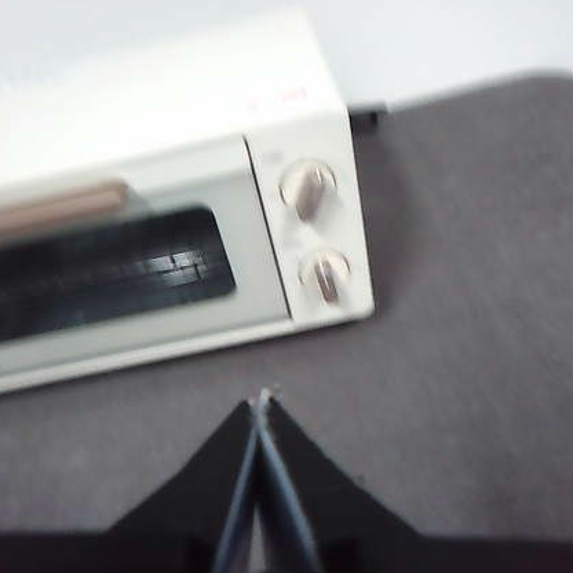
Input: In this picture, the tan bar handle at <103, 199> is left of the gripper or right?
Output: Left
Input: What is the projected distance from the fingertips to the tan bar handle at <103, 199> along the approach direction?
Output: 25.8cm
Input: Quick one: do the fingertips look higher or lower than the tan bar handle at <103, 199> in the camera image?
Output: Lower
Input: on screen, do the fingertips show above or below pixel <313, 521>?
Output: Above
